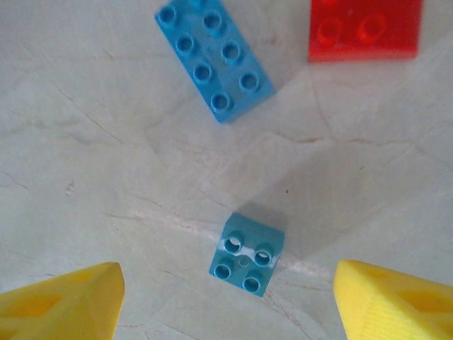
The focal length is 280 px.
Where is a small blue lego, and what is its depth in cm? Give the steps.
Location: (246, 248)
Edge pixels: (234, 285), (259, 222)
Apparent size = √((259 - 234)² + (285 - 222)²) = 68 px
Actual size ≈ 3.5 cm
Distance from the camera = focal length × actual size / apparent size = 280 × 3.5 / 68 = 14.4 cm
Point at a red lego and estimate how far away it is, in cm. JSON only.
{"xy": [364, 28], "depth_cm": 11.1}
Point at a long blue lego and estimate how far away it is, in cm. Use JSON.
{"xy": [214, 57], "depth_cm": 13.0}
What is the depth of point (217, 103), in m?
0.132
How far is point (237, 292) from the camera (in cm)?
16.8
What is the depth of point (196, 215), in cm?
16.7
